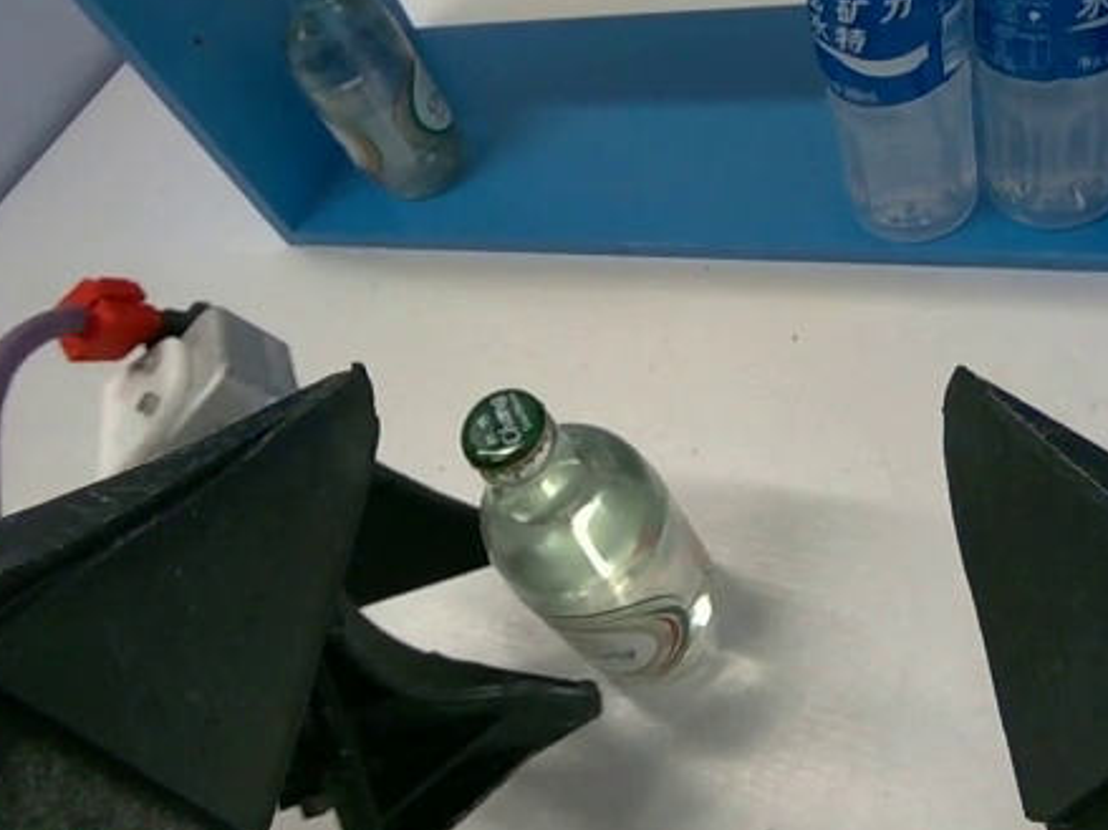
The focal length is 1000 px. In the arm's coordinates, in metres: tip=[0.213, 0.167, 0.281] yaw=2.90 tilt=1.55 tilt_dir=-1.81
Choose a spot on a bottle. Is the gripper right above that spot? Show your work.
Bottle: pixel (601, 548)
Where the gripper would land: (888, 789)
Error right in the picture ~ -0.071 m
Error up in the picture ~ 0.050 m
Picture right, in the arm's axes = (cos(yaw), sin(yaw)) = (cos(2.90), sin(2.90)) = (-0.971, 0.239)
Picture up, in the arm's axes = (-sin(yaw), cos(yaw)) = (-0.239, -0.971)
Move = error right * picture right + error up * picture up = -0.071 * (-0.971, 0.239) + 0.050 * (-0.239, -0.971) = (0.057, -0.066) m
Target = tip + move = (0.213, 0.167) + (0.057, -0.066) = (0.270, 0.101) m
Distance to move = sqrt(0.057**2 + (-0.066)**2) = 0.087 m
Lined up (within 0.02 m)? 0.087 >= 0.02, so no
